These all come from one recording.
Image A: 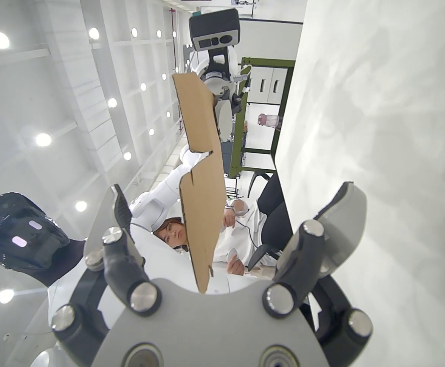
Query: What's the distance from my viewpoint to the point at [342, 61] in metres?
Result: roughly 0.3 m
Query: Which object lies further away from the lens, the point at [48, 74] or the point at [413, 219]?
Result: the point at [48, 74]
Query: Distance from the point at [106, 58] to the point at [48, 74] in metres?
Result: roughly 1.3 m
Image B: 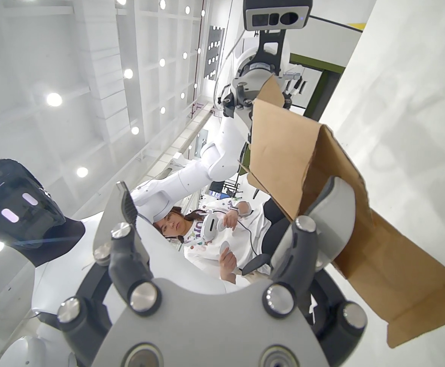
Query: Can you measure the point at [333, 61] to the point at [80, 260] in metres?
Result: roughly 1.6 m
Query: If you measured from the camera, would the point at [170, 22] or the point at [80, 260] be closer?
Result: the point at [80, 260]
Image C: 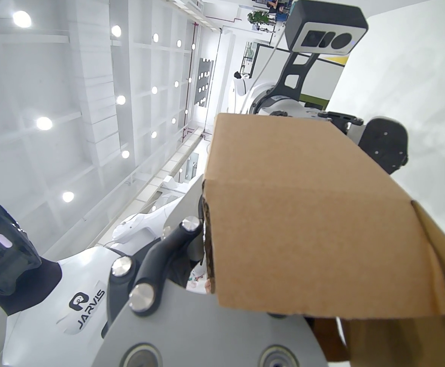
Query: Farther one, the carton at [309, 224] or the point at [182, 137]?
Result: the point at [182, 137]
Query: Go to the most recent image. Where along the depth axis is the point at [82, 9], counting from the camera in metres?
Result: roughly 2.8 m
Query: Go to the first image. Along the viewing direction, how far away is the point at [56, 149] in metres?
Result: roughly 3.6 m
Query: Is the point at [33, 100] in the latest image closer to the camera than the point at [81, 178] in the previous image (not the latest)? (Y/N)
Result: Y
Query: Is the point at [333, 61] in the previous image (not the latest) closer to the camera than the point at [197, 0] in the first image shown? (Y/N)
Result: Y
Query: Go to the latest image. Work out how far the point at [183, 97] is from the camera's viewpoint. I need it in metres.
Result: roughly 6.5 m
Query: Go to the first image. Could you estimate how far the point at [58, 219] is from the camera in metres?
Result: roughly 3.8 m
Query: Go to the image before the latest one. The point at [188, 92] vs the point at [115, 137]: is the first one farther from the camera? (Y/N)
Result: Y
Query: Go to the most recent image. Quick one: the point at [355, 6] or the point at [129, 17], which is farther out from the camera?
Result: the point at [129, 17]
